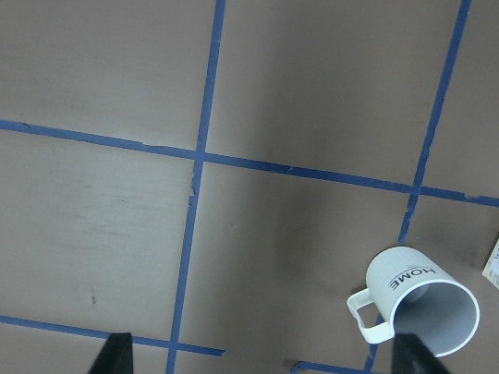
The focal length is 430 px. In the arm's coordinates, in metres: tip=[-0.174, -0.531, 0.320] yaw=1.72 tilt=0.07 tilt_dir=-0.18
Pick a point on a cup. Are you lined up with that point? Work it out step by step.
Cup: at (419, 300)
Where the gripper would land: (245, 188)
Gap right in the image ≈ 0.194 m
Gap up in the image ≈ -0.129 m
Image right, in the arm's axes = (cos(yaw), sin(yaw)) = (cos(1.72), sin(1.72)) = (-0.149, 0.989)
Image up, in the arm's axes = (-sin(yaw), cos(yaw)) = (-0.989, -0.149)
Move = gap right × image right + gap up × image up = 0.194 × (-0.149, 0.989) + (-0.129) × (-0.989, -0.149) = (0.099, 0.211) m
New position = tip + move = (-0.174, -0.531) + (0.099, 0.211) = (-0.075, -0.320) m
Distance to move = √(0.099² + 0.211²) = 0.233 m
Lined up (within 0.02 m)? 0.233 ≥ 0.02, so no
